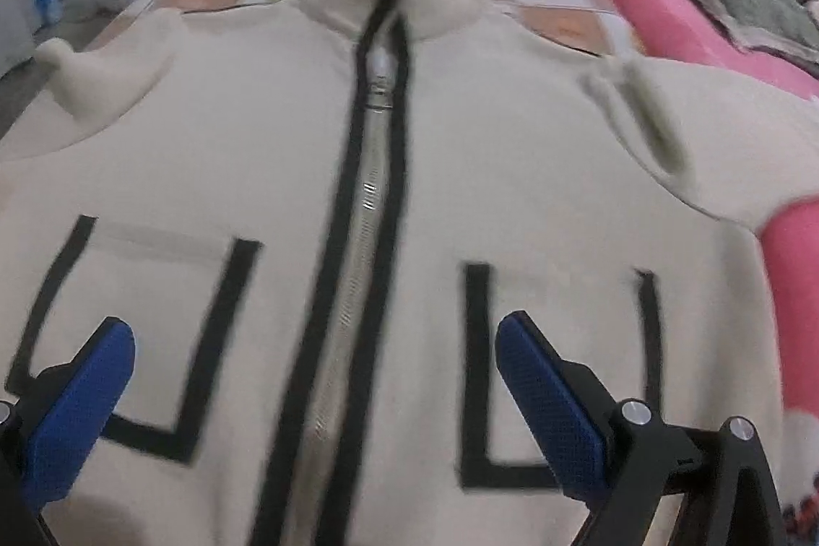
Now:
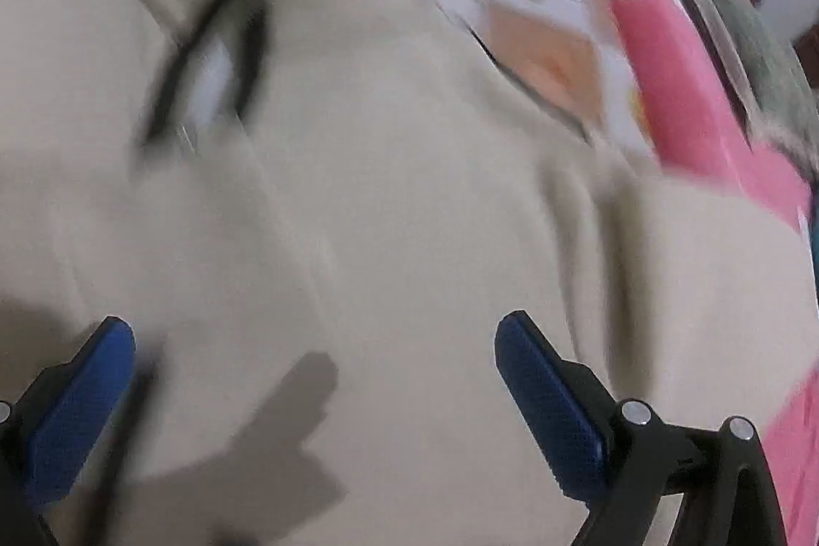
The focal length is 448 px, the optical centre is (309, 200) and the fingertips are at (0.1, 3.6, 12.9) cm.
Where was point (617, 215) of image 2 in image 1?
[633, 89]
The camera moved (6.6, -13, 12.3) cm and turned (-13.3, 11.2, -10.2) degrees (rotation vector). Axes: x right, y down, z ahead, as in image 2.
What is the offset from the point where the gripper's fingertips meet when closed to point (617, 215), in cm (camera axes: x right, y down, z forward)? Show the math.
In image 1: (633, 89)
Lens distortion: too large to triangulate
Estimated depth ≈ 18.9 cm
Right of the camera ≈ 15.7 cm
Down from the camera ≈ 0.8 cm
From the fingertips = (right, down, depth) - fingertips = (15.7, 0.8, 18.9) - (0.1, 3.6, 12.9) = (15.6, -2.8, 6.0) cm
Is that point where the fingertips would close? no
